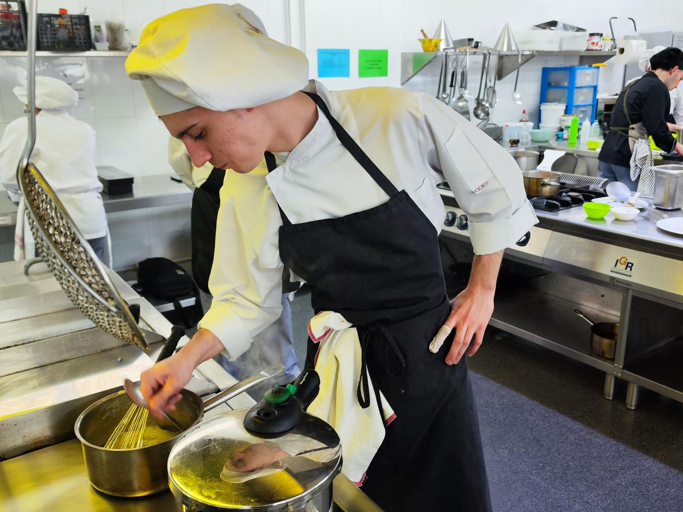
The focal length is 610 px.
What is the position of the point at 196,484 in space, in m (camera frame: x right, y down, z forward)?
(-0.16, 0.25, 0.67)

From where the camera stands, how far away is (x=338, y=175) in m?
1.20

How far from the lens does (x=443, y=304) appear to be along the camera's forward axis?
4.36ft

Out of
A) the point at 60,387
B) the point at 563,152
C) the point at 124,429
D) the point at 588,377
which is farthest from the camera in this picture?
the point at 563,152

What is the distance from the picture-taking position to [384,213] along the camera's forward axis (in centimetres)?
120

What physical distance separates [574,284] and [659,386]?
882 mm

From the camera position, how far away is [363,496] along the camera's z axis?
2.94ft

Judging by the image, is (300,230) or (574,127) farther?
(574,127)

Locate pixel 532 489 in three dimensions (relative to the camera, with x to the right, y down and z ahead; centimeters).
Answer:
(70, 86, 221)

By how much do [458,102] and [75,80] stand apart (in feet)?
9.27

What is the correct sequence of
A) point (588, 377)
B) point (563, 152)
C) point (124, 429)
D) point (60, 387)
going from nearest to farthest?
point (124, 429)
point (60, 387)
point (588, 377)
point (563, 152)

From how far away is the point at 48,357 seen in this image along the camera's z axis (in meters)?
1.33

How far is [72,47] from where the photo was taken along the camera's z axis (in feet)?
11.4

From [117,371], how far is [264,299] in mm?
337

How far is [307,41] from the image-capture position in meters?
4.26

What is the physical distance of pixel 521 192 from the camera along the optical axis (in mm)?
1284

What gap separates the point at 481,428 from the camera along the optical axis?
262cm

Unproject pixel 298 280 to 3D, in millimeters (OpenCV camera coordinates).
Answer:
(-105, 60, 1482)

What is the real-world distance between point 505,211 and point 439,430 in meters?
0.51

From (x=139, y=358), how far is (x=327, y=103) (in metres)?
0.68

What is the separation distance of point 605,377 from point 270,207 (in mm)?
2366

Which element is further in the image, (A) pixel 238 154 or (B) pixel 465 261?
(B) pixel 465 261
